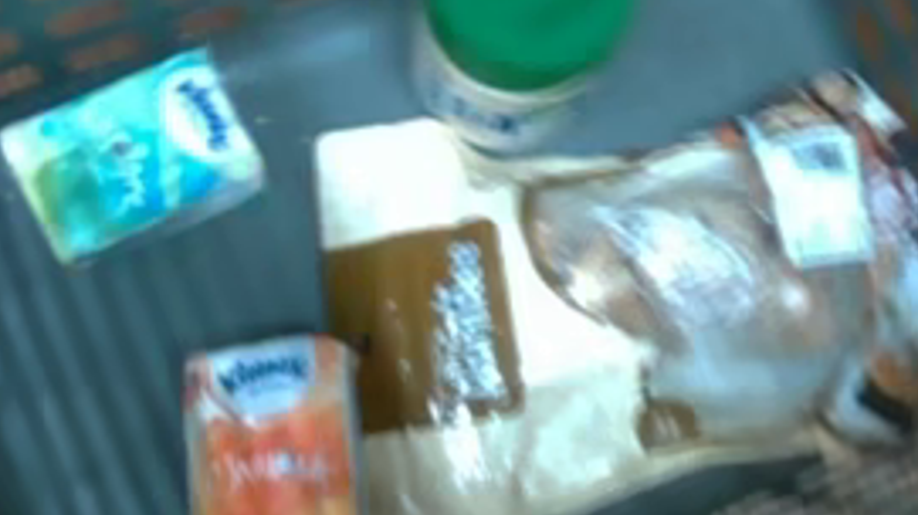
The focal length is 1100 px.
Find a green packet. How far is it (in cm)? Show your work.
Pixel: (137, 157)
Endpoints: (32, 204), (234, 118)
Size in pixels = √((234 - 32)² + (204 - 118)²) = 220 px
Real size ≈ 7.2 cm
Distance from the camera = focal length × real size / size in pixels = 1100 × 7.2 / 220 = 36.0 cm
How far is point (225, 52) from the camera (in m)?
0.396
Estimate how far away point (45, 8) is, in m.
0.336
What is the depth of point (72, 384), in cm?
38.0
